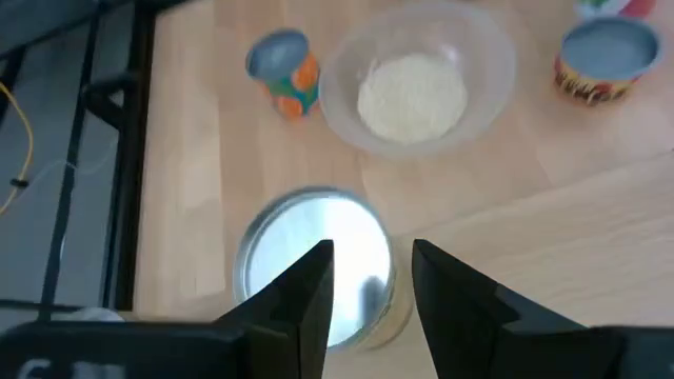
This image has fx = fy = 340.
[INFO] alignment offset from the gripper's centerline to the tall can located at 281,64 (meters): left: 0.065 / up: 0.059
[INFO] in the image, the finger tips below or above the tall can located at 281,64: below
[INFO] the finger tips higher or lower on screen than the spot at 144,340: higher
